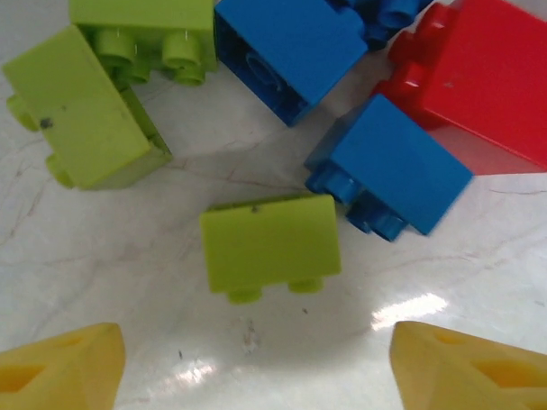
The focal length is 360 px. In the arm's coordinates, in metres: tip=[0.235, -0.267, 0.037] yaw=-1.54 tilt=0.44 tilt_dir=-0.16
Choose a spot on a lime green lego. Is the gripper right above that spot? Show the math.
Lime green lego: at (269, 244)
Where the gripper would land: (250, 315)
Error right in the picture ≈ 0.002 m
Error up in the picture ≈ 0.027 m
Picture right, in the arm's axes = (cos(yaw), sin(yaw)) = (cos(-1.54), sin(-1.54)) = (0.031, -1.000)
Picture up, in the arm's axes = (-sin(yaw), cos(yaw)) = (1.000, 0.031)
Move = error right × picture right + error up × picture up = 0.002 × (0.031, -1.000) + 0.027 × (1.000, 0.031) = (0.027, -0.001) m
Target = tip + move = (0.235, -0.267) + (0.027, -0.001) = (0.262, -0.268) m
Distance to move = √(0.027² + (-0.001)²) = 0.027 m
Lined up (within 0.02 m)? 0.027 ≥ 0.02, so no
